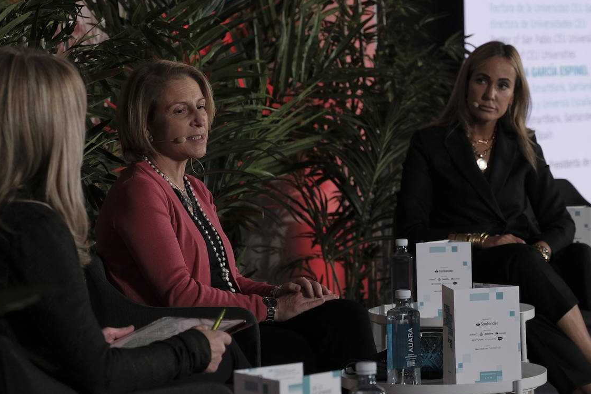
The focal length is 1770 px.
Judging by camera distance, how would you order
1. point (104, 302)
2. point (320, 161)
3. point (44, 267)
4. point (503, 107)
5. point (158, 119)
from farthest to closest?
1. point (320, 161)
2. point (503, 107)
3. point (158, 119)
4. point (104, 302)
5. point (44, 267)

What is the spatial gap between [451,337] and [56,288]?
2.34m

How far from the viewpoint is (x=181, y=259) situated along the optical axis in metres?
4.63

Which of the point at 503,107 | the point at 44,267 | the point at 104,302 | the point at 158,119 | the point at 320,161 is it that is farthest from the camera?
the point at 320,161

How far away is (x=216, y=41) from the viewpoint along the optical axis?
7.99 metres

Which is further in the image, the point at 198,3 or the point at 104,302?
the point at 198,3

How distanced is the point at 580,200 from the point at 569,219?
2.05 meters

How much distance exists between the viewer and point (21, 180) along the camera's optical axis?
2.98 meters

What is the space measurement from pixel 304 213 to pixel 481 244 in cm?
347

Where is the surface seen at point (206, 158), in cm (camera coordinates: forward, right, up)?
(659, -33, 14)

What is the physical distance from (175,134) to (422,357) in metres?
1.01

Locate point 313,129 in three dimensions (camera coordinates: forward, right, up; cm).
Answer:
(869, 9, 33)

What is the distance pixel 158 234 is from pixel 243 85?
10.9 feet

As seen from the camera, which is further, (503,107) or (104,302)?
(503,107)

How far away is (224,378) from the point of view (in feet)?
12.4

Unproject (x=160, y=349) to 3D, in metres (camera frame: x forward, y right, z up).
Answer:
(3.19, -0.24, -0.27)

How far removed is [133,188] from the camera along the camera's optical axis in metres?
4.73

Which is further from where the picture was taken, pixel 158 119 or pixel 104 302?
pixel 158 119

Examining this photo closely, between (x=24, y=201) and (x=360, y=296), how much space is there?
22.6 ft

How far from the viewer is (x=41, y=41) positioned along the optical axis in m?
5.00

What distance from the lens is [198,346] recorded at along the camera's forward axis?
330 centimetres

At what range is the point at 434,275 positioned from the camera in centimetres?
524

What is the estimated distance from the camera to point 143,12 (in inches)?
234
